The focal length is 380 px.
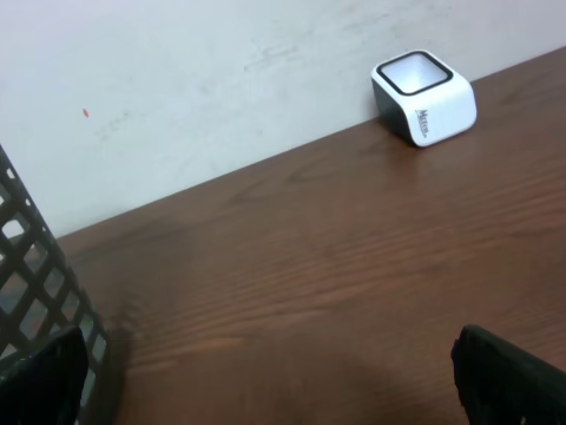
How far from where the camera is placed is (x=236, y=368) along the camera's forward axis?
0.298m

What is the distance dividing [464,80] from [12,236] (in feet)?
1.570

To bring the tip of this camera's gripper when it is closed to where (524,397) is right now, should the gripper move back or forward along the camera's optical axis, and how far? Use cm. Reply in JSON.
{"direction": "back", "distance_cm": 2.6}

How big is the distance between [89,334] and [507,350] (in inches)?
11.55

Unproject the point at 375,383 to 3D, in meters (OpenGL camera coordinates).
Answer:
(0.061, -0.113, -0.255)

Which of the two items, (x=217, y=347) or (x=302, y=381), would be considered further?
(x=217, y=347)

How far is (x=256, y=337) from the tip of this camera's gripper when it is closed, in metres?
0.234

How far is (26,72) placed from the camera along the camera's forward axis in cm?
49.1

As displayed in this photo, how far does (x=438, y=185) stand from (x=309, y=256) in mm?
159

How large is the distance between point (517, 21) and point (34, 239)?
680 mm

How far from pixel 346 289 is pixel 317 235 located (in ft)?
0.285

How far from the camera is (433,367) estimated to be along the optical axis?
25.1 cm

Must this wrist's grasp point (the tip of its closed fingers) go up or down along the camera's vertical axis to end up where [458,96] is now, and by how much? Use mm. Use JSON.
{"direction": "up", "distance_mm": 170}

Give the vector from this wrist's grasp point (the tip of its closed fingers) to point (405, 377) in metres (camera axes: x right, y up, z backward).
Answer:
(0.085, -0.073, -0.157)

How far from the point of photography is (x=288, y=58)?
542 mm

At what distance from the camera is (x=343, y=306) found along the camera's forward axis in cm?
31.7

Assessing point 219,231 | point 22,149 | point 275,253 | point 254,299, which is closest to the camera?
point 254,299

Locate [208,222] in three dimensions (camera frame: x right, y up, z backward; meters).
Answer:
(-0.099, -0.013, -0.502)

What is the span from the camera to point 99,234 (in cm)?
57.7

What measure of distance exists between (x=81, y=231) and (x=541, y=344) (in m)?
0.614

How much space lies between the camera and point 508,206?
354mm

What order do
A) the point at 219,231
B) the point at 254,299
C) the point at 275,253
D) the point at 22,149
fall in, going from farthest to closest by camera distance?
the point at 22,149 > the point at 219,231 > the point at 275,253 > the point at 254,299

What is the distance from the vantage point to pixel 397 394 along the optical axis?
9.59 inches

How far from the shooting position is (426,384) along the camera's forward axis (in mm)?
244

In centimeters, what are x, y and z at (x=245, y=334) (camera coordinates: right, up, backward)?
(-3.2, -10.4, -32.4)

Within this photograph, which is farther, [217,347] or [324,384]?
[217,347]

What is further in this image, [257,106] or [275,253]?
[257,106]
